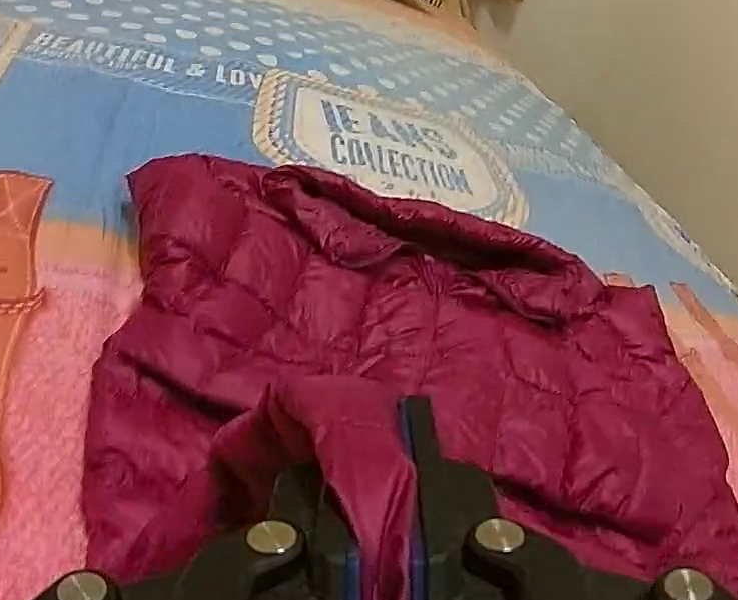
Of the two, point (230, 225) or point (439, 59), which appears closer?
point (230, 225)

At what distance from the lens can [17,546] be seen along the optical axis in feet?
0.68

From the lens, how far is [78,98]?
0.50 meters

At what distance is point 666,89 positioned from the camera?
5.762ft

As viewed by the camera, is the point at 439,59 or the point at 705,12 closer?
the point at 439,59

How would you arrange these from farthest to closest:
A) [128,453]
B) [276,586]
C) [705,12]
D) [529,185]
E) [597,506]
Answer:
[705,12] > [529,185] > [597,506] > [128,453] > [276,586]

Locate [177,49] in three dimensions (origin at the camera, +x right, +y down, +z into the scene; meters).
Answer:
(-0.236, -0.304, 0.684)

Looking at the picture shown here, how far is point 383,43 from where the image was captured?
41.61 inches

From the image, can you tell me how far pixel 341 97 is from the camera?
0.75m

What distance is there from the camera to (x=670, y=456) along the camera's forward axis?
0.38 m

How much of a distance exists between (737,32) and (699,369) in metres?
1.45

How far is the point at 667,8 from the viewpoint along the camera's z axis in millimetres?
1712

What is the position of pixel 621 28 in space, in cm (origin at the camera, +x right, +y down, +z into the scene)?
(92.3, -97.1, 194.2)

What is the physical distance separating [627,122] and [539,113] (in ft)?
3.46

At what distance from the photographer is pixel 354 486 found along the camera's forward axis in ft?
0.33

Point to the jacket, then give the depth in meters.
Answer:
[398,358], 0.379 meters

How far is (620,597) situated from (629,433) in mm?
337

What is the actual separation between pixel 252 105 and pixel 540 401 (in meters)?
0.44
